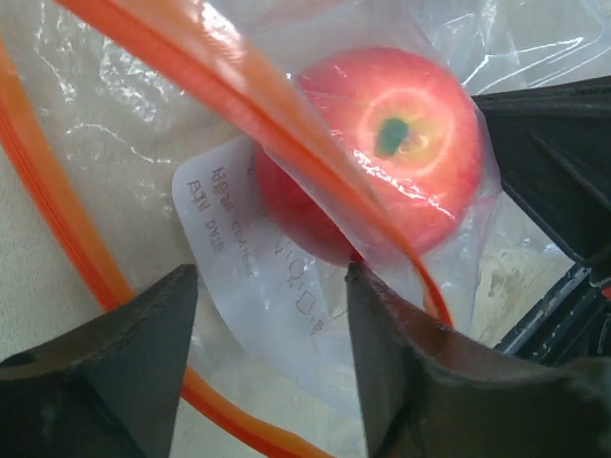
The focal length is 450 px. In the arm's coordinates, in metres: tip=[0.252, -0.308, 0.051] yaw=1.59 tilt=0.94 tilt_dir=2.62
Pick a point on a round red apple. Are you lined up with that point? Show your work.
Round red apple: at (400, 114)
Spot straight below the gripper: (229, 258)
Offset right in the picture ≈ 0.019 m
Offset up in the picture ≈ 0.050 m
Picture right, in the arm's axes = (cos(yaw), sin(yaw)) = (cos(1.59), sin(1.59)) = (-0.019, 1.000)
Picture up, in the arm's axes = (-sin(yaw), cos(yaw)) = (-1.000, -0.019)
Move = offset right · picture right + offset up · picture up = 0.019 · (-0.019, 1.000) + 0.050 · (-1.000, -0.019) = (-0.050, 0.018) m
Target = tip + move = (0.252, -0.308) + (-0.050, 0.018) = (0.202, -0.290) m
Distance to move = √((-0.050)² + 0.018²) = 0.053 m
Lined up (within 0.02 m)? 0.053 ≥ 0.02, so no
